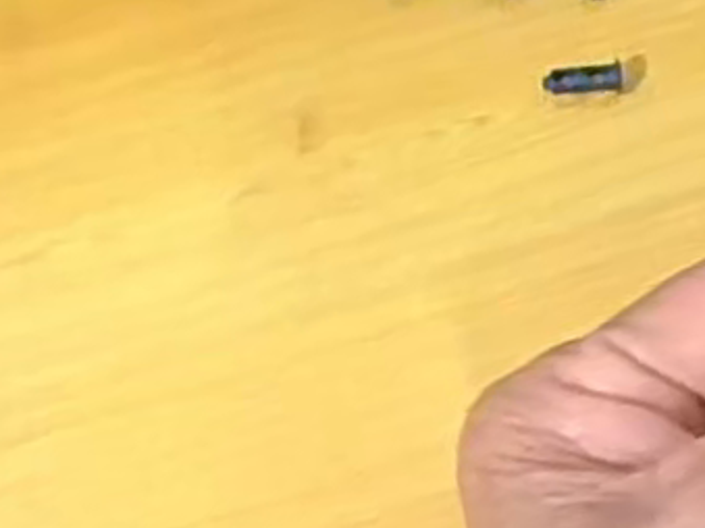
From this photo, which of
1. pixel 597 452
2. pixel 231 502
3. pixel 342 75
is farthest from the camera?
pixel 342 75

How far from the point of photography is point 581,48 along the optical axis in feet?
0.961

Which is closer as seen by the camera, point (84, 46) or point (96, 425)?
point (96, 425)

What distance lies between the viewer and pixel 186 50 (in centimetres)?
30.7

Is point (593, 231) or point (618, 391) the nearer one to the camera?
point (618, 391)

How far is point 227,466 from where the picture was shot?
272 millimetres

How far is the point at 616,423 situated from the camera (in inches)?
8.03

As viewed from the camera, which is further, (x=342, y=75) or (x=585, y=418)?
(x=342, y=75)

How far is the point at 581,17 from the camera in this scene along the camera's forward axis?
296mm

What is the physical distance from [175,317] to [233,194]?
2.8cm

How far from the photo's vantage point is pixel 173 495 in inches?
10.66

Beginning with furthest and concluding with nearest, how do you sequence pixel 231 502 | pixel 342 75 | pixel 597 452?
pixel 342 75
pixel 231 502
pixel 597 452

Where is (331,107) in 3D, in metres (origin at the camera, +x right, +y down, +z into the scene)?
(-0.004, -0.034, 0.299)

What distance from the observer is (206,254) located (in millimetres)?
290

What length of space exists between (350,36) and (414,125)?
2.7 centimetres

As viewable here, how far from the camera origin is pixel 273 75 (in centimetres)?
30.3

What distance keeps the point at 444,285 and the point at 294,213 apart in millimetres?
36

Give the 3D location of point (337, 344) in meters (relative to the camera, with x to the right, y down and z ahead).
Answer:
(-0.003, 0.016, 0.277)

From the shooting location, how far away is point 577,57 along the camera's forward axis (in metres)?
0.292

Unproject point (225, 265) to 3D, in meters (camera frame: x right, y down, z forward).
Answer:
(-0.026, 0.000, 0.288)

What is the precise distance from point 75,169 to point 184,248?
31mm

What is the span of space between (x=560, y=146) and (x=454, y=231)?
0.029 m

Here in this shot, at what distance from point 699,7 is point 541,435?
129mm
